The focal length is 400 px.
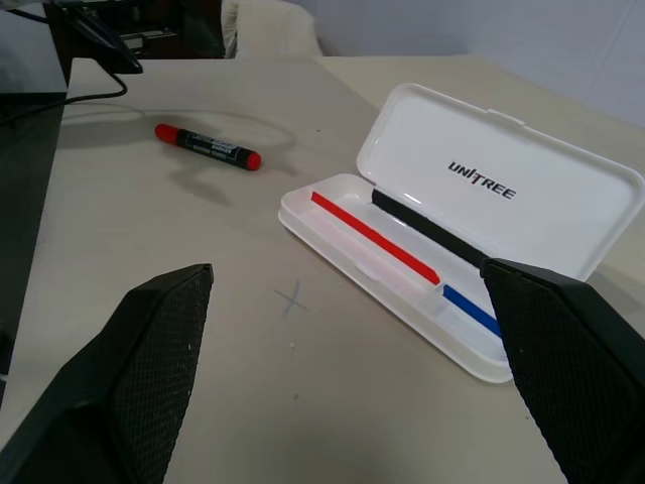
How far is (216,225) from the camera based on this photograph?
32.4cm

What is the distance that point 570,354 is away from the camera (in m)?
0.067

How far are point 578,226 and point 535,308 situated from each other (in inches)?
8.60

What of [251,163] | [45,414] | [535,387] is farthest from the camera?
[251,163]

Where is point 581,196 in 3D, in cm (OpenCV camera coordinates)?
(17.1, -2.9, 25.5)

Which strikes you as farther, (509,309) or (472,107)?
(472,107)

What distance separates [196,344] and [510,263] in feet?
0.245

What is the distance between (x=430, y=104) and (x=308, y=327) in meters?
0.206

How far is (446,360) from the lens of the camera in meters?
0.234

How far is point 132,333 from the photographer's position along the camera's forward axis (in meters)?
0.064

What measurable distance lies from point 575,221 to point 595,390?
233mm

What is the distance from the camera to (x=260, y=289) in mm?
271

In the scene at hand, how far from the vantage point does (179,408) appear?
0.253 feet

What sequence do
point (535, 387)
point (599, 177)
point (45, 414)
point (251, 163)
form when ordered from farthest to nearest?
point (251, 163), point (599, 177), point (535, 387), point (45, 414)

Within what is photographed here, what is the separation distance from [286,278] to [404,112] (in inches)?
6.87

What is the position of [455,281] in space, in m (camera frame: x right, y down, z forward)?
(0.097, 0.029, 0.280)

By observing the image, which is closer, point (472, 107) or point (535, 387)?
point (535, 387)

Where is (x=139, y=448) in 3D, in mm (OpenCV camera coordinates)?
(-27, 32, 61)

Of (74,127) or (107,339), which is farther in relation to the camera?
(74,127)

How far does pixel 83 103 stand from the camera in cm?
47.1

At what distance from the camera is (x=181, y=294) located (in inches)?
3.18

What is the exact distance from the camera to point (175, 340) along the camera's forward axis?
7.6 cm

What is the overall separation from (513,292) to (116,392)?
0.078 meters
